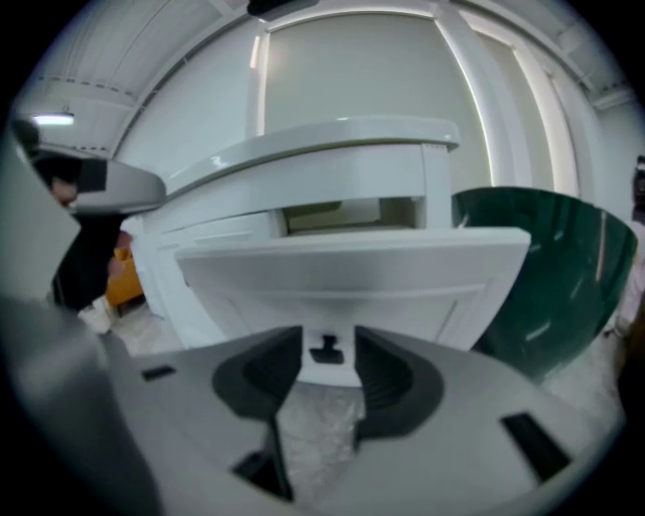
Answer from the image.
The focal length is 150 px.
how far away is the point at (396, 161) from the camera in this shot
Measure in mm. 216 mm.
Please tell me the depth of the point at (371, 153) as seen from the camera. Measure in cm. 22.0 cm.
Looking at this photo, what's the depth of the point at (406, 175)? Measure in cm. 21.9 cm.
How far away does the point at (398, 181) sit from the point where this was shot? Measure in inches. 8.9 in.
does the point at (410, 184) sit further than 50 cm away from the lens Nope.
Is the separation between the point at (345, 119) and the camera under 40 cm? Yep.
